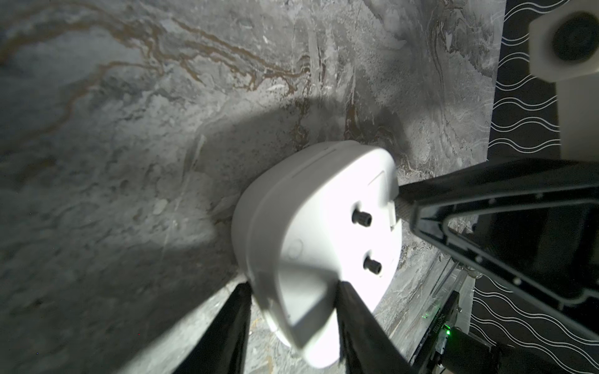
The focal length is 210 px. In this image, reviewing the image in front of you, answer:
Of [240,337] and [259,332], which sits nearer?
[240,337]

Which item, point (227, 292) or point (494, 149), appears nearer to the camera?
point (227, 292)

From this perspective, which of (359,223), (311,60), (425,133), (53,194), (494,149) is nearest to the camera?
(53,194)

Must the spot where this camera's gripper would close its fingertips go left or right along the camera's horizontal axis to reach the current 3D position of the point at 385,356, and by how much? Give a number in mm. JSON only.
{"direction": "right", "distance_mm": 23}

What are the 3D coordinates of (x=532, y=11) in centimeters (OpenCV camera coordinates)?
(46.8, -30.5, 41.0)

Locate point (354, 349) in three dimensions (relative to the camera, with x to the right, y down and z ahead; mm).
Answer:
(18, 47, 61)

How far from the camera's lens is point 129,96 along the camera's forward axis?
69 millimetres

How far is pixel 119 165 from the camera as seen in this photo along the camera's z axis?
70 mm

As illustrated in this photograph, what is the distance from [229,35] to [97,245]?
87 mm

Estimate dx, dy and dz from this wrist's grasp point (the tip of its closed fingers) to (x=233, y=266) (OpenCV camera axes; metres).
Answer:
(-0.030, -0.010, 0.006)

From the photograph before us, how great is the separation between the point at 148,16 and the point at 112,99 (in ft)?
0.093

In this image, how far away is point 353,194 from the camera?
0.091 metres

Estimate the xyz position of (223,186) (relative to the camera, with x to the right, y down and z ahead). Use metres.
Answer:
(-0.032, 0.004, 0.093)

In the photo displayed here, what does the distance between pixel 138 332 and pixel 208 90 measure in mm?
92

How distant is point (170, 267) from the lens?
0.275ft

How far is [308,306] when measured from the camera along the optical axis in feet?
0.261

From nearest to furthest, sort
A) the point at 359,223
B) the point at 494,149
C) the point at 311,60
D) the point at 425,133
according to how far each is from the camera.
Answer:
1. the point at 359,223
2. the point at 311,60
3. the point at 425,133
4. the point at 494,149

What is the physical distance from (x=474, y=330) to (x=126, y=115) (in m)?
0.913

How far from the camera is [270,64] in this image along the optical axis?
10.0 cm

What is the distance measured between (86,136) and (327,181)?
0.079m

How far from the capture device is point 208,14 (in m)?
0.080

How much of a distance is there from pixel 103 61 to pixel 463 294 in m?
0.686

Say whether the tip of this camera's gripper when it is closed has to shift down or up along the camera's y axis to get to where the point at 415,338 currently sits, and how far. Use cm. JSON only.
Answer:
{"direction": "down", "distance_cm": 17.1}

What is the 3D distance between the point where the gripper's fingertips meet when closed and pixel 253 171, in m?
0.057

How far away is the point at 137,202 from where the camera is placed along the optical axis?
0.074 m

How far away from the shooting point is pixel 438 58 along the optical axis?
0.222 metres
